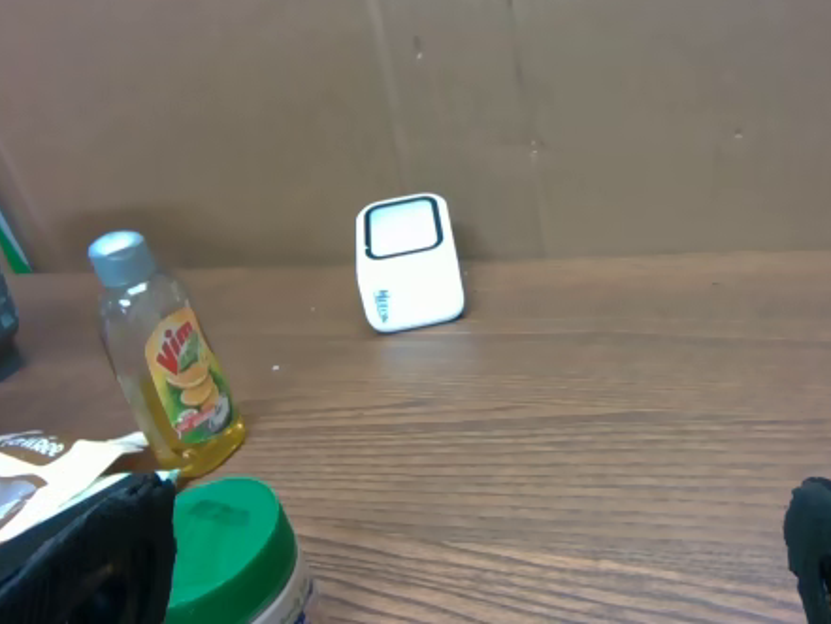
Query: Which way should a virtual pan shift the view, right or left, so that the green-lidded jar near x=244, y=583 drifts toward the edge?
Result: right
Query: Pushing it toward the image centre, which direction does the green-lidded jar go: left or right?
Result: right
